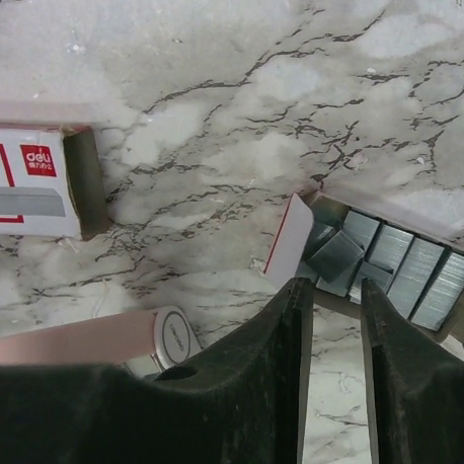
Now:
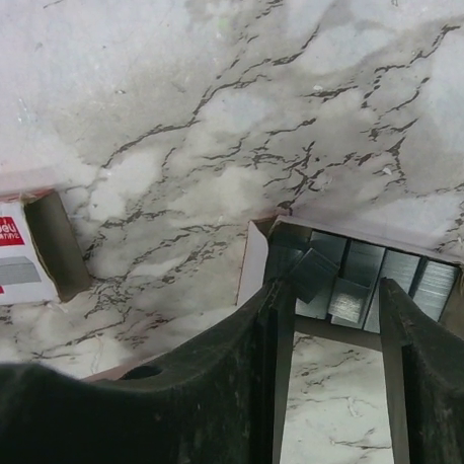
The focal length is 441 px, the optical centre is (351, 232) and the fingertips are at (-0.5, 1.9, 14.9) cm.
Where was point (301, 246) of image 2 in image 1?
[332, 222]
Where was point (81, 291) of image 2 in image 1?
[99, 233]
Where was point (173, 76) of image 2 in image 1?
[234, 34]
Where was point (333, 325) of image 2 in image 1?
[351, 303]
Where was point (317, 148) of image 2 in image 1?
[359, 128]
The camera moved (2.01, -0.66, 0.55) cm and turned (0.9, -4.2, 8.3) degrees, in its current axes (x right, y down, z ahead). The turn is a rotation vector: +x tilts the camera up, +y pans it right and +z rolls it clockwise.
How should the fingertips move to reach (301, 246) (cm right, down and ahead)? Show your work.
Same point in image 1: (332, 222)
Lens distortion: small
Corrected for the turn = (332, 222) rotated by (-0.9, 4.2, -8.3) degrees = (363, 229)
Parallax in x = 363 − 301 = 62 px
Pixels from centre = 363 − 351 = 12 px
Depth = (focal length × move right − pixels from centre × move ahead) ÷ parallax = (441 × 2.01 − 12 × 0.55) ÷ 62 = (886.41 − 6.6) ÷ 62 = 879.81 ÷ 62 = 14.2 cm
Right of the camera = (x − centre x) × depth ÷ focal length = (301 − 351) × 14.2 ÷ 441 = -1.6 cm
Down from the camera = (y − centre y) × depth ÷ focal length = (246 − 232) × 14.2 ÷ 441 = 0.5 cm
Offset = (right, down, depth) − fingertips = (-1.6, 0.5, 14.2) − (-0.5, 1.9, 14.9) = (-1.1, -1.4, -0.7) cm
Is that point where the fingertips would close? maybe
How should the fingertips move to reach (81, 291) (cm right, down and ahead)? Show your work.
Same point in image 1: (99, 233)
Lens distortion: small
Corrected for the turn = (99, 233) rotated by (-0.9, 4.2, -8.3) degrees = (143, 272)
Parallax in x = 143 − 81 = 62 px
Pixels from centre = 143 − 351 = -208 px
Depth = (focal length × move right − pixels from centre × move ahead) ÷ parallax = (441 × 2.01 − (-208) × 0.55) ÷ 62 = (886.41 − (-114.4)) ÷ 62 = 1000.81 ÷ 62 = 16.1 cm
Right of the camera ≈ -10.0 cm
Down from the camera ≈ 2.2 cm
Offset = (right, down, depth) − fingertips = (-10.0, 2.2, 16.1) − (-0.5, 1.9, 14.9) = (-9.5, 0.3, 1.2) cm
Is that point where the fingertips would close? no
